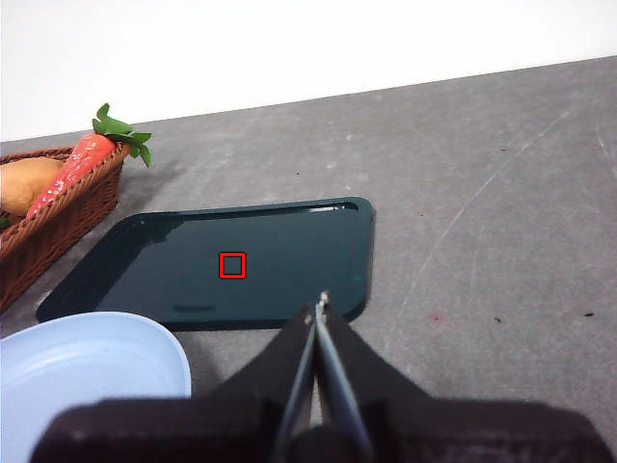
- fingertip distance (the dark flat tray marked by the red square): 25.2 centimetres
